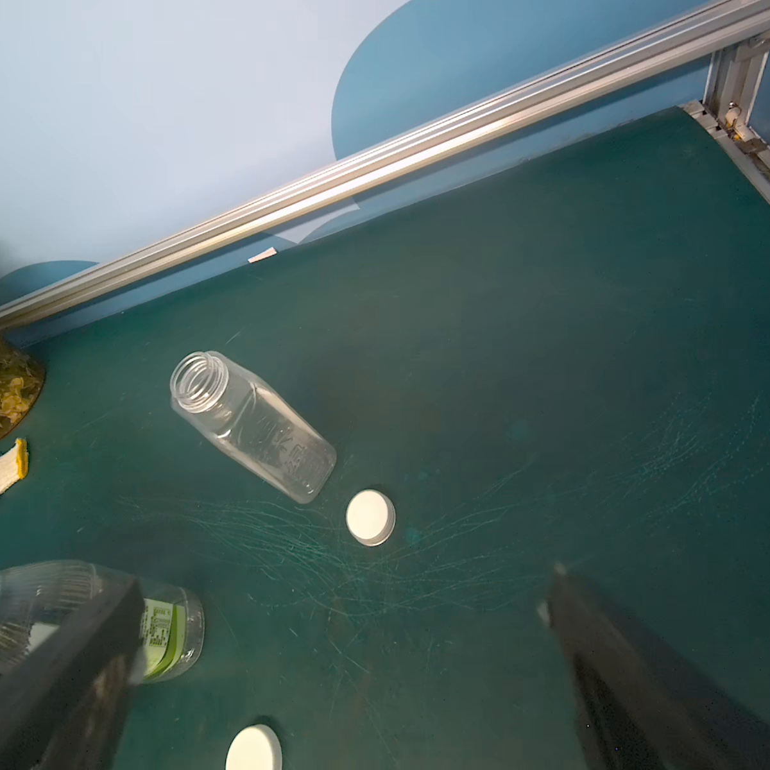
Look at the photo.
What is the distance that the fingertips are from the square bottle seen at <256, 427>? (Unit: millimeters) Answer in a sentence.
The gap from the gripper tips to the square bottle seen at <256, 427> is around 231 millimeters.

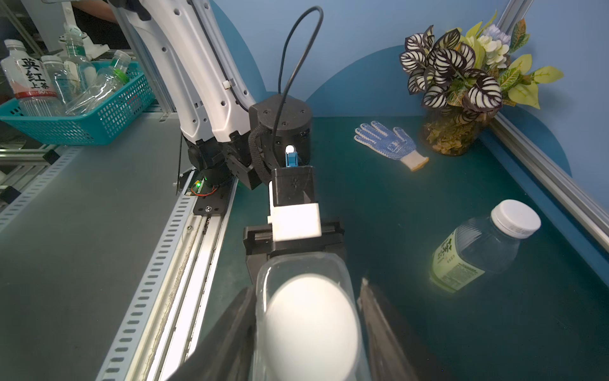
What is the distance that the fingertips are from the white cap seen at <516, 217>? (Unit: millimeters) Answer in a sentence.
The gap from the gripper tips to the white cap seen at <516, 217> is around 286 millimeters.

